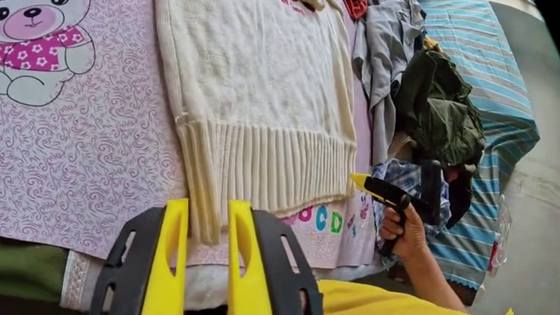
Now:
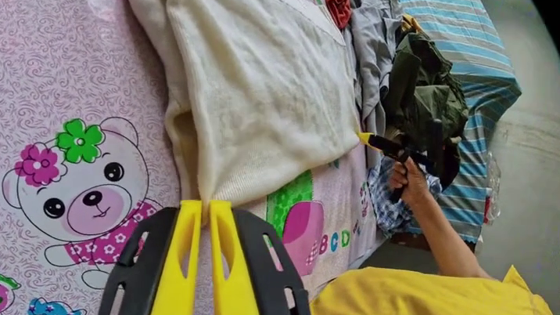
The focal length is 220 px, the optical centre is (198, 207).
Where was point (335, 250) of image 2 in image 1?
[321, 230]
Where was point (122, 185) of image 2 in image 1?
[61, 8]
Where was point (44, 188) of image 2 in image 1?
[2, 0]
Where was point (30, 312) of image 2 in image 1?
out of view
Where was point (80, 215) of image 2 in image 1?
[16, 23]
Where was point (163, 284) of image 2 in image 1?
moved
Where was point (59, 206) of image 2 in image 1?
[4, 13]
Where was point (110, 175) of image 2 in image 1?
[55, 0]
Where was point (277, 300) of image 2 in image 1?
on the gripper
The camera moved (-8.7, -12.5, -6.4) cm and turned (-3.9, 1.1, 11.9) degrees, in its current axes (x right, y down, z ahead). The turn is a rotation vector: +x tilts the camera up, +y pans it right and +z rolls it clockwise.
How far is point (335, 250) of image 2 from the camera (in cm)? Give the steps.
In image 1: (321, 230)
Lens distortion: too large to triangulate
Depth by eye ~ 42.4 cm
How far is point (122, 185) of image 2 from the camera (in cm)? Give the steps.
In image 1: (61, 8)
Lens distortion: too large to triangulate
Depth by eye ~ 16.5 cm
